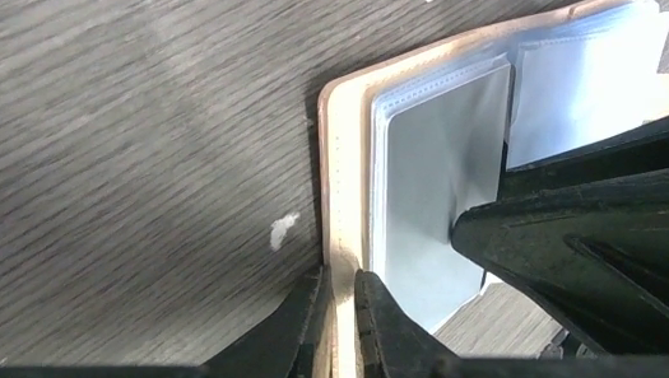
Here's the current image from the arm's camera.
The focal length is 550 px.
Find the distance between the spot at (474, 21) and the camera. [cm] 15.4 centimetres
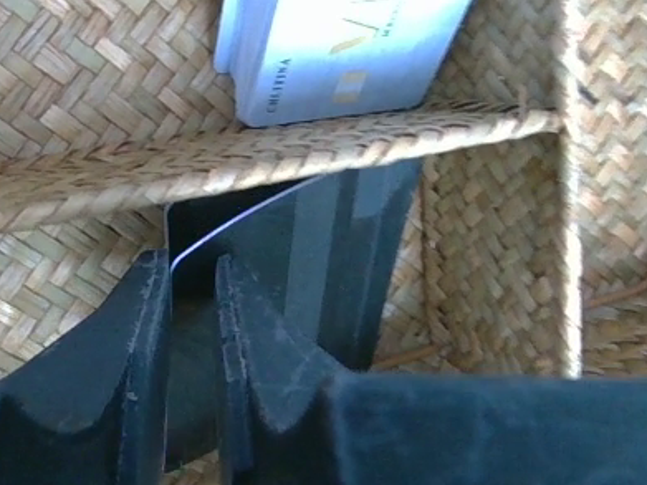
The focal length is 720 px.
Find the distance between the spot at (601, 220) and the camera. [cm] 26.6 centimetres
